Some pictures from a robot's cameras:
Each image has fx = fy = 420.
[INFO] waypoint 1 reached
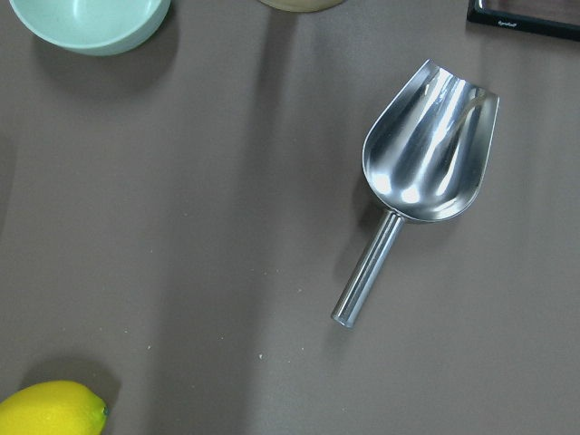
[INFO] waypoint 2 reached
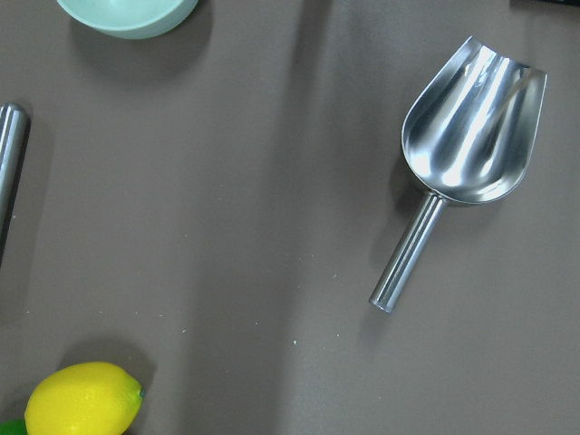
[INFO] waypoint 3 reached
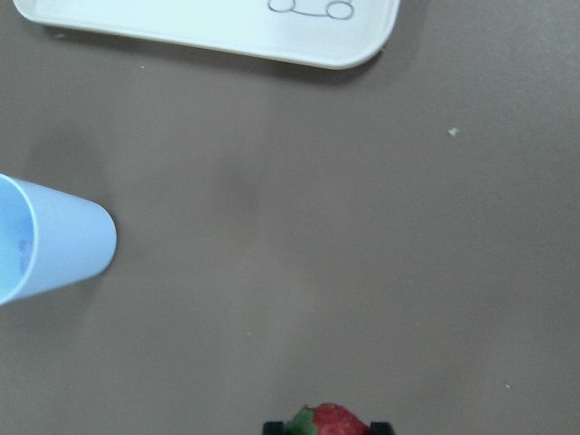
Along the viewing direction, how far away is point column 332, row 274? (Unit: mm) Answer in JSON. {"value_mm": 271}
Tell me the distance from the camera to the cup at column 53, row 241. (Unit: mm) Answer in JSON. {"value_mm": 242}
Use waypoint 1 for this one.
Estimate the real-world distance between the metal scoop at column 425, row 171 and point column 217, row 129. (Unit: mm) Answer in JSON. {"value_mm": 183}
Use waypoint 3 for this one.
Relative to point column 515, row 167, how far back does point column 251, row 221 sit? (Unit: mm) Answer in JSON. {"value_mm": 40}
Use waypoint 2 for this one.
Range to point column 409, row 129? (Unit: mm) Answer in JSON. {"value_mm": 323}
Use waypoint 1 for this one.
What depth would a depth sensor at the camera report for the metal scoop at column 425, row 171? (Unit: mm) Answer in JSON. {"value_mm": 344}
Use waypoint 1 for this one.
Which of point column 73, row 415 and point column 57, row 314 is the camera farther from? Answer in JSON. {"value": "point column 57, row 314"}
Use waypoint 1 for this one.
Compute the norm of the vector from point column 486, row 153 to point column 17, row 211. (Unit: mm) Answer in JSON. {"value_mm": 406}
